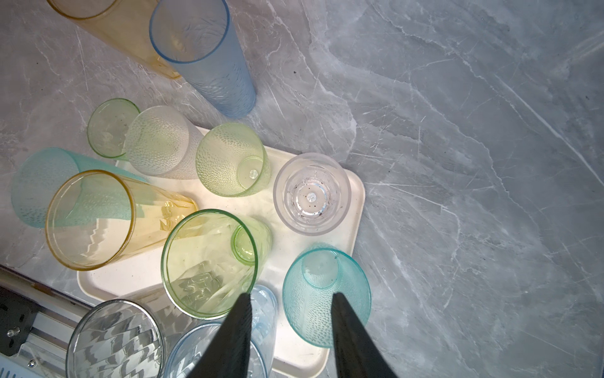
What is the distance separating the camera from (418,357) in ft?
0.92

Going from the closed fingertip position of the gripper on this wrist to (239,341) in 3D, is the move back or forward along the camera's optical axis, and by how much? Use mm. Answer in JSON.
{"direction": "back", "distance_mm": 22}

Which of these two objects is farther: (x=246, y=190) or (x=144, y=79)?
(x=144, y=79)

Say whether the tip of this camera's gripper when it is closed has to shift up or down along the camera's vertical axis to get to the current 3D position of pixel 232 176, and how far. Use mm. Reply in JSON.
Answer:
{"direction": "up", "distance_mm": 56}

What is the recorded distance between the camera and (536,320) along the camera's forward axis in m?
0.28

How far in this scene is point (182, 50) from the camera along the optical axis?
250 mm

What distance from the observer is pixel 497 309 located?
283mm

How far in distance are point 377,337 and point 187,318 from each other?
0.799 ft

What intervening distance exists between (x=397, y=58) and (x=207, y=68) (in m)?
0.29

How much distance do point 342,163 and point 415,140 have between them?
0.11 m

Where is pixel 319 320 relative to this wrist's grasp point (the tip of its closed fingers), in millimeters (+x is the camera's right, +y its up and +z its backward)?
(23, -64, -95)

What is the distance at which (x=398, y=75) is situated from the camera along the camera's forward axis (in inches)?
13.22

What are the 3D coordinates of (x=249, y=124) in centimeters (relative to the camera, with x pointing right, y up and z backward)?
(-7.3, 8.8, -34.2)

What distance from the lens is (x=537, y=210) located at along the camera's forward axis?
0.30 meters

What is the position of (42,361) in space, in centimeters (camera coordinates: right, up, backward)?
(-37.4, -25.0, -31.5)

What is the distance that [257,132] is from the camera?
0.34 meters

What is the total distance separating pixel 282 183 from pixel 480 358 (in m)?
0.34

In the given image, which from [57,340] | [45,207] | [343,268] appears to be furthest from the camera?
[57,340]

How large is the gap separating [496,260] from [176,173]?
43.0 centimetres

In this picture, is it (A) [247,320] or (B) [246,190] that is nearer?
(A) [247,320]

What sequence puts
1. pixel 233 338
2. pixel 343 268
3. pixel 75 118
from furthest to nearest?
pixel 75 118 → pixel 343 268 → pixel 233 338

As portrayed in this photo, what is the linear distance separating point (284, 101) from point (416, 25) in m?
0.24

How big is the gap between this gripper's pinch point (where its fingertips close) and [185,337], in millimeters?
133

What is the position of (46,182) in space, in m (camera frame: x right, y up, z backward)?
(-0.265, 0.000, -0.226)

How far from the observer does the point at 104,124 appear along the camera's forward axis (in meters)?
0.27

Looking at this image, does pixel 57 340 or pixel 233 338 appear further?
pixel 57 340

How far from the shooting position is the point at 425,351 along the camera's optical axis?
0.926 feet
